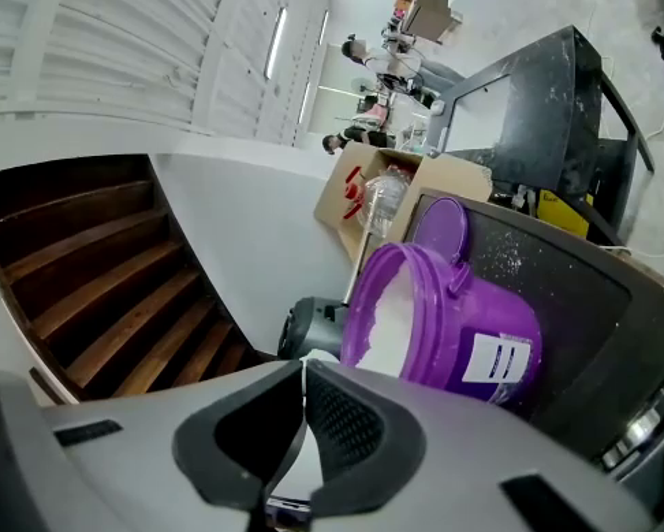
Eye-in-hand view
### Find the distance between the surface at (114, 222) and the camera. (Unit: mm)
about 879 millimeters

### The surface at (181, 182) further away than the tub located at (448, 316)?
yes

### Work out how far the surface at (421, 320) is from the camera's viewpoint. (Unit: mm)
about 119 millimeters

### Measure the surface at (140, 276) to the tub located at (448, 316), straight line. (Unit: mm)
about 1528 millimeters

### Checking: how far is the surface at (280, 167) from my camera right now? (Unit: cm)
about 133.9 centimeters

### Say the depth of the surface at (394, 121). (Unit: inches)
about 174.8 inches

